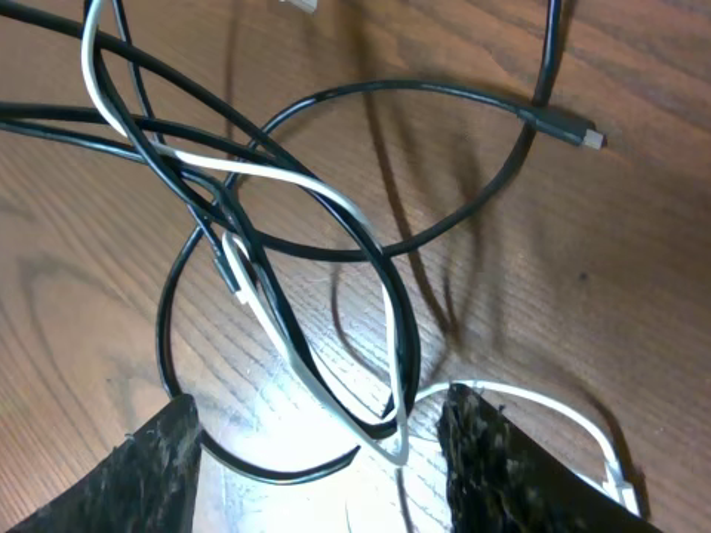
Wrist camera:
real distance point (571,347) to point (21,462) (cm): 34
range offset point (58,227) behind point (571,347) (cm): 11
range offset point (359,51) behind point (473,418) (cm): 14
